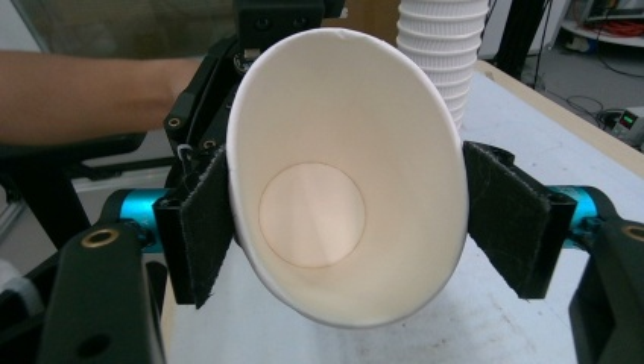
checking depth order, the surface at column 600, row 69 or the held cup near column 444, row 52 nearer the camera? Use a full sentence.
Of the held cup near column 444, row 52 and the surface at column 600, row 69, the one nearer the lens is the held cup near column 444, row 52.
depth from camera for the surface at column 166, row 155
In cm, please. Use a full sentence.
The surface at column 166, row 155 is at a depth of 154.5 cm.
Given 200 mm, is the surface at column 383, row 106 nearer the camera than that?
Yes.
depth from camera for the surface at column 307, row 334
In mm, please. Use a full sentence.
The surface at column 307, row 334 lies at roughly 257 mm from the camera.
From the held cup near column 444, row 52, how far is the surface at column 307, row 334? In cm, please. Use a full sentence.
The distance separating the held cup near column 444, row 52 and the surface at column 307, row 334 is roughly 26.4 cm.
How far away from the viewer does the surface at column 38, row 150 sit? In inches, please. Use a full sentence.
The surface at column 38, row 150 is at a depth of 15.0 in.
